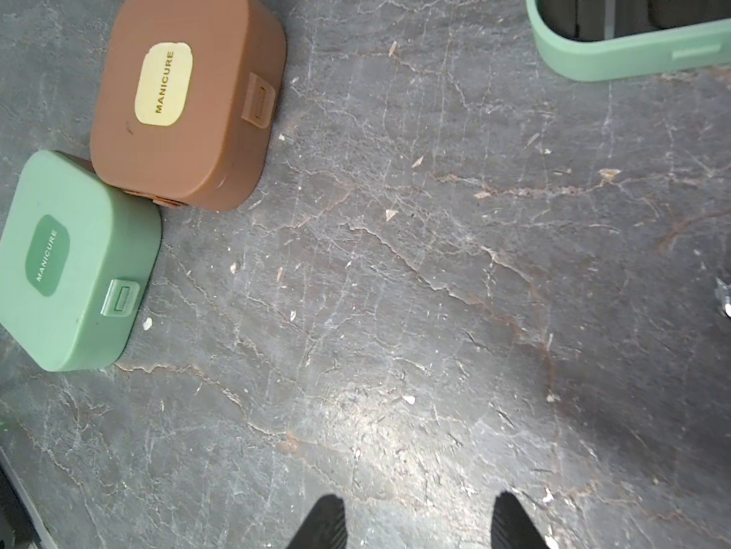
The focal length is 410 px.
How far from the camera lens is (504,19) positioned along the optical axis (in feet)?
0.577

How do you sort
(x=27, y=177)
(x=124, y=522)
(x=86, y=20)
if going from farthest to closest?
(x=86, y=20) → (x=27, y=177) → (x=124, y=522)

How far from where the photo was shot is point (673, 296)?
13.0 centimetres

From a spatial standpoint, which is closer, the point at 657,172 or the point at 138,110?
the point at 657,172

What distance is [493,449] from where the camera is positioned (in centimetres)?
15.3

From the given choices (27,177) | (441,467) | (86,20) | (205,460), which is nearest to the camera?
(441,467)

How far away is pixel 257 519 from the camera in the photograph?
206 mm

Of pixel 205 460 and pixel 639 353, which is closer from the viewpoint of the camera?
pixel 639 353

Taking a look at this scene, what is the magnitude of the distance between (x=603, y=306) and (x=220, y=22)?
0.715 ft

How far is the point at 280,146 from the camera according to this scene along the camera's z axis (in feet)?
0.754

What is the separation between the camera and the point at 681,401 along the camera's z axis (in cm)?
12.4

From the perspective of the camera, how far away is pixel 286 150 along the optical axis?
227 mm

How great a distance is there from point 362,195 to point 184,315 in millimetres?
126

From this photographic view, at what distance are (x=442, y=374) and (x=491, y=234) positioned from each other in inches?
2.25

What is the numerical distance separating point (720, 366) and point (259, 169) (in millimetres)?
219

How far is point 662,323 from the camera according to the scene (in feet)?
0.427

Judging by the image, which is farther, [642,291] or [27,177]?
[27,177]

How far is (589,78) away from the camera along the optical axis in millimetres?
150

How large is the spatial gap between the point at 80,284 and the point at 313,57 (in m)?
0.173

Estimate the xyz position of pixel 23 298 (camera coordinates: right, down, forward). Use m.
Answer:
(-0.203, 0.015, 0.279)

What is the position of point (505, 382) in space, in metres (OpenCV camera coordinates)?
(0.055, 0.039, 0.154)

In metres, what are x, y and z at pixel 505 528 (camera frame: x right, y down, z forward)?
(0.028, 0.048, 0.078)
